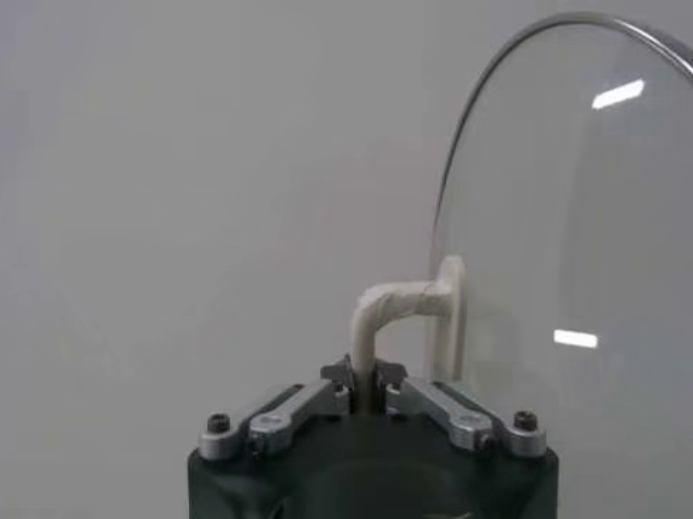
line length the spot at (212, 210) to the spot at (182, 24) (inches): 10
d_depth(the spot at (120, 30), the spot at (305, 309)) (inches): 4
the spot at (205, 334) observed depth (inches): 21
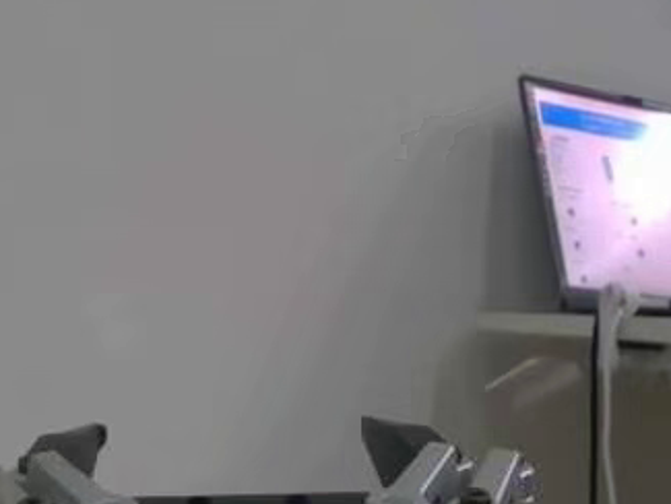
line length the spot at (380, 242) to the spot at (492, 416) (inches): 8
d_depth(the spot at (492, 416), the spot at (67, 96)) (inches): 5
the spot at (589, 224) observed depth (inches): 28
